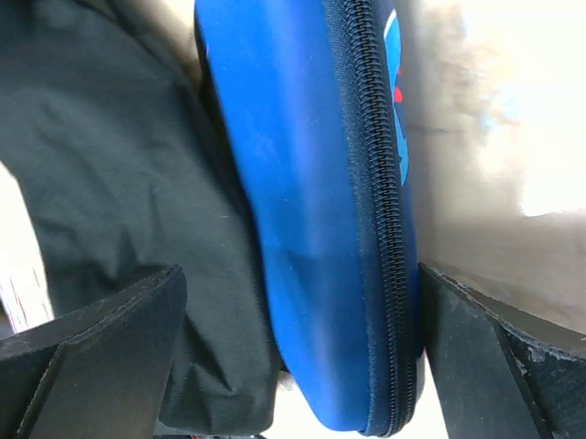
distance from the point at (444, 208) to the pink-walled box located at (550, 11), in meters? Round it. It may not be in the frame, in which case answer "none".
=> none
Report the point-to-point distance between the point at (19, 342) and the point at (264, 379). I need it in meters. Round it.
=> Estimated: 0.15 meters.
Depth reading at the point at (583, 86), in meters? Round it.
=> About 0.10 meters.
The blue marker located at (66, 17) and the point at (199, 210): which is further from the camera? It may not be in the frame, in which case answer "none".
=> none
